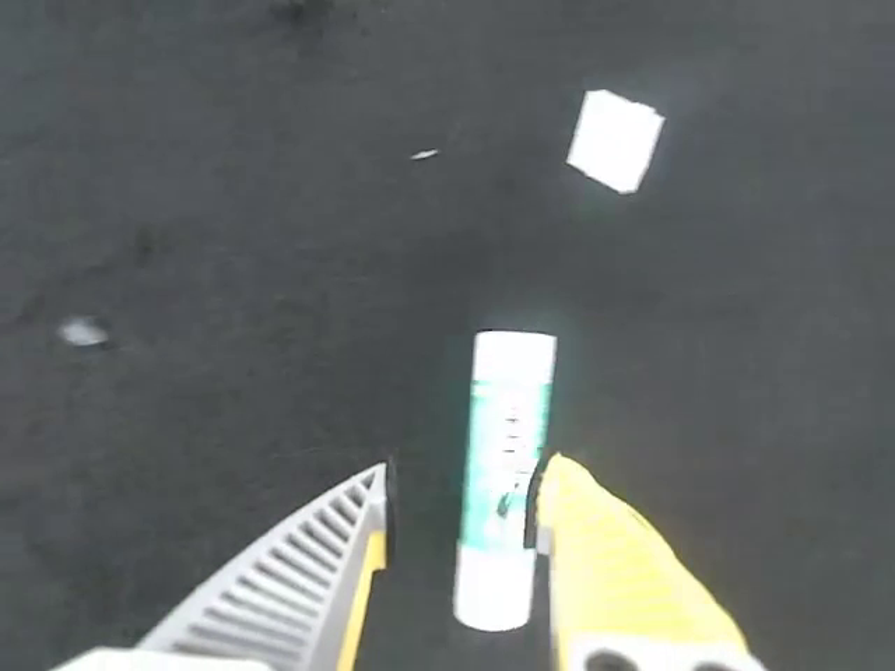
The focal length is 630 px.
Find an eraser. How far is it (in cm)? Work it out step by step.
Position in the image: (616, 139)
Opposite edges: (599, 182), (627, 100)
Apparent size = sqrt((627 - 599)^2 + (182 - 100)^2) = 87 px
Physical size ≈ 2.6 cm
Depth = focal length * physical size / apparent size = 630 * 2.6 / 87 = 18.8 cm
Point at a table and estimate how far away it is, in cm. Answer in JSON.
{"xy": [210, 210], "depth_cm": 16.5}
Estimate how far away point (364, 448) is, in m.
0.190
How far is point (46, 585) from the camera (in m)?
0.173
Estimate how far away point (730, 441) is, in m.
0.217
